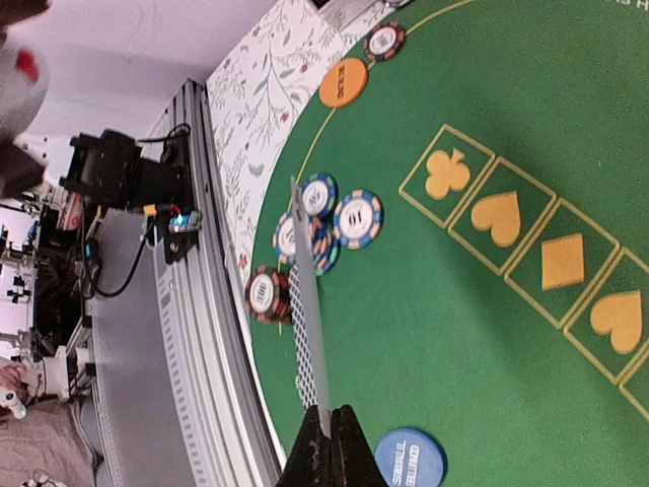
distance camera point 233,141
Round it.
37 centimeters
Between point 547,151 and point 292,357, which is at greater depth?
point 292,357
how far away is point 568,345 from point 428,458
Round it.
10 centimeters
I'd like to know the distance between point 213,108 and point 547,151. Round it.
40 centimeters
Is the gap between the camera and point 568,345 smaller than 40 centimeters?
yes
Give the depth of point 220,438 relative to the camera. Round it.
30 centimeters
